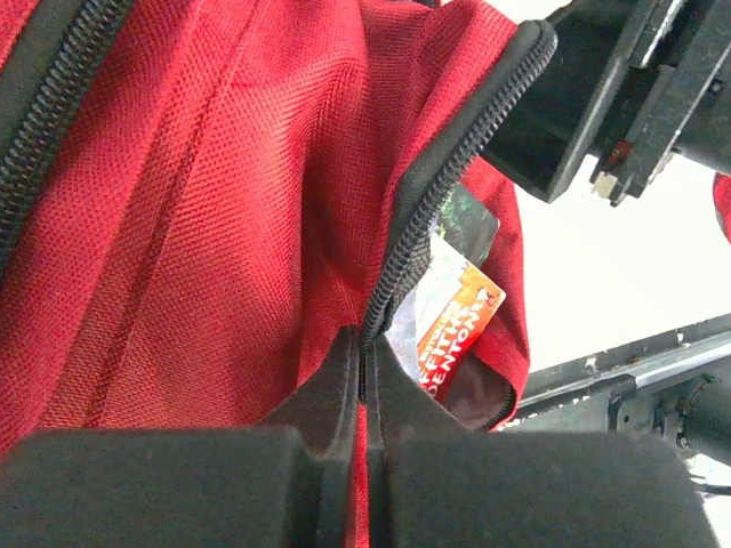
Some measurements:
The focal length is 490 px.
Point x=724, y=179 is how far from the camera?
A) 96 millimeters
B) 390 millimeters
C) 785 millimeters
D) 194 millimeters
B) 390 millimeters
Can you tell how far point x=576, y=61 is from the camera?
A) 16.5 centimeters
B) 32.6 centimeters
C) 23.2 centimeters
A) 16.5 centimeters
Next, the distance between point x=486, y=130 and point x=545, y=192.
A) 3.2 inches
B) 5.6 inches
A) 3.2 inches
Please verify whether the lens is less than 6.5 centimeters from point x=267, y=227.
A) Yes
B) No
B) No
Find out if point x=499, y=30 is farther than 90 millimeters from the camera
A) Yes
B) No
A) Yes
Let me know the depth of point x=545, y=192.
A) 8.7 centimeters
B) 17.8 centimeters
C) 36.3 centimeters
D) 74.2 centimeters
B) 17.8 centimeters
